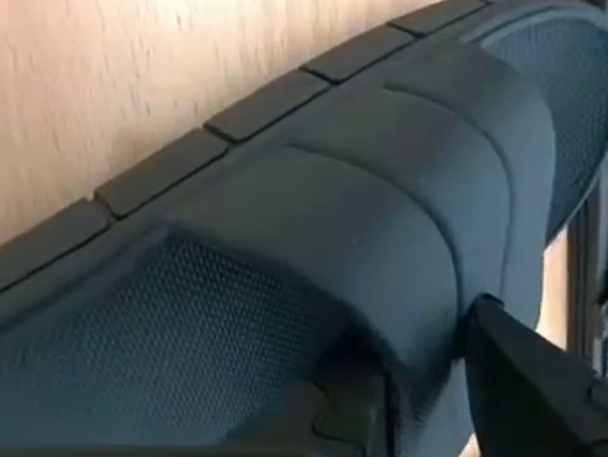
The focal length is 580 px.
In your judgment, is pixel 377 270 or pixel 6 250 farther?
pixel 6 250

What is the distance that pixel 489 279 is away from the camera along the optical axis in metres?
0.109

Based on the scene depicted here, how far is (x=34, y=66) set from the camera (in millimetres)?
122

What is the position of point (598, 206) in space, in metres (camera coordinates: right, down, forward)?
(0.148, -0.011, 0.277)

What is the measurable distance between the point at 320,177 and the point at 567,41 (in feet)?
0.325

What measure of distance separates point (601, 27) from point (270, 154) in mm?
112

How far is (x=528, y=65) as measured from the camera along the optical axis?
0.486 feet

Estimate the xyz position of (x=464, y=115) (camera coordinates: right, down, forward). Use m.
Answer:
(0.031, -0.022, 0.109)

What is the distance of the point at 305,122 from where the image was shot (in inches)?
4.44

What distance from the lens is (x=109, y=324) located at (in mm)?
107

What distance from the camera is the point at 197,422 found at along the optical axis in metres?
0.123

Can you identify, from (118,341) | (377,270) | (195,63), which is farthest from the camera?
(195,63)

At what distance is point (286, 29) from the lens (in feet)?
0.478

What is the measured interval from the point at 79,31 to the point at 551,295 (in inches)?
10.53

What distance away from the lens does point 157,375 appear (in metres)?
0.115

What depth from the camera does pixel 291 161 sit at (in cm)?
10.3

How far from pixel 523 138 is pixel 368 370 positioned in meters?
0.068

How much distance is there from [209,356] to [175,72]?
0.065m

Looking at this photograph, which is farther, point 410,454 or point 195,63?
point 195,63

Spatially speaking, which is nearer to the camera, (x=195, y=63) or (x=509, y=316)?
(x=509, y=316)

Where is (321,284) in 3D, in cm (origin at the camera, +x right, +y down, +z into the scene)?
(0.3, 0.8, 8.5)

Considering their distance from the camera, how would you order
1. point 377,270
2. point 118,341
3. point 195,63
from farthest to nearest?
point 195,63, point 118,341, point 377,270

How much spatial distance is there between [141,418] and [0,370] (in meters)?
0.028
